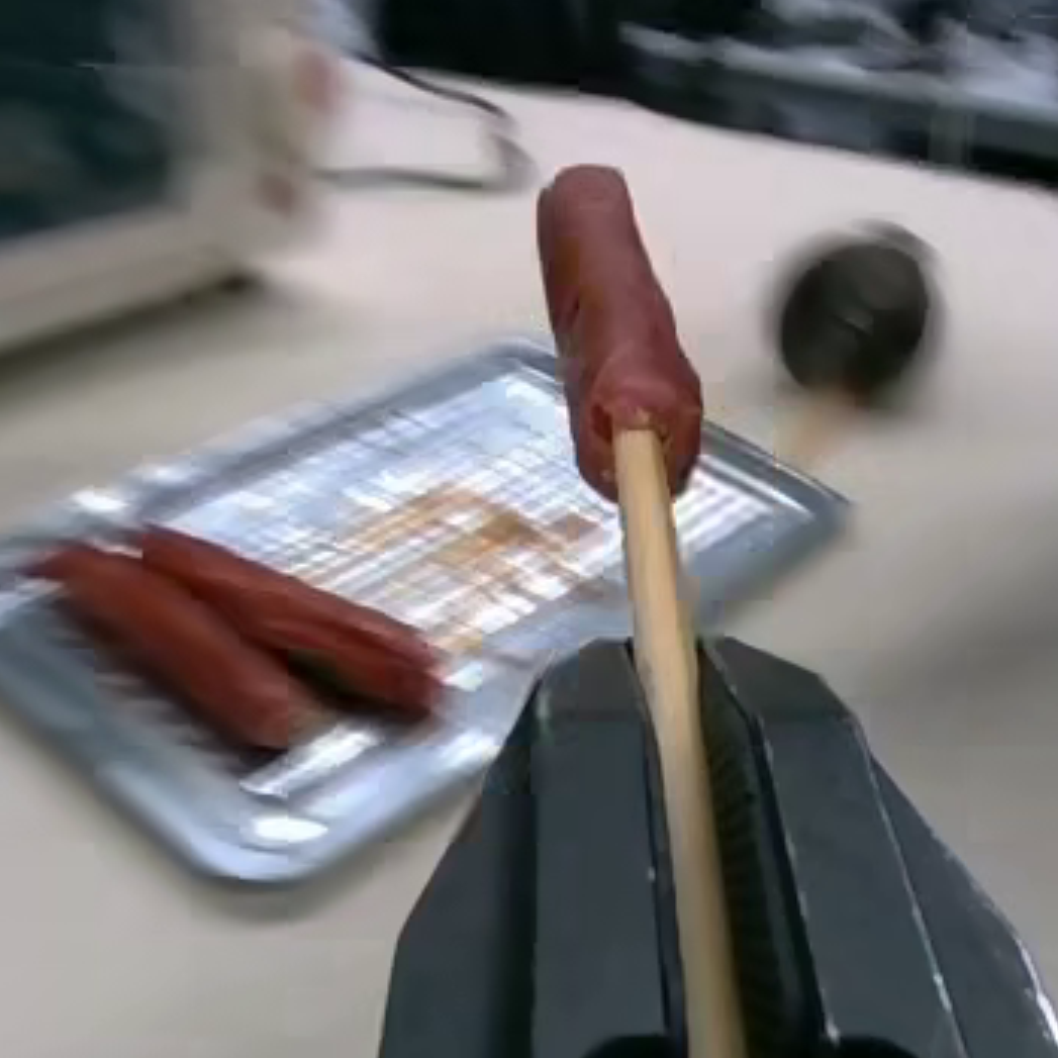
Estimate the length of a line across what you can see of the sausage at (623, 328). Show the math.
Real size: about 1.5 cm
Edge pixels: (555, 343), (674, 318)
Size in pixels = sqrt((674 - 555)^2 + (343 - 318)^2) = 122 px
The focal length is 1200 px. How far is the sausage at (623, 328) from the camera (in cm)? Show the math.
Distance from the camera = focal length * real size / size in pixels = 1200 * 1.5 / 122 = 14.8 cm
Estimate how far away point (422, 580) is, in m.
0.310
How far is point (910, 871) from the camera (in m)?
0.068
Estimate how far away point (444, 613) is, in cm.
29.8
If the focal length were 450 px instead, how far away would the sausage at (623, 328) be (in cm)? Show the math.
Distance from the camera = focal length * real size / size in pixels = 450 * 1.5 / 122 = 5.5 cm
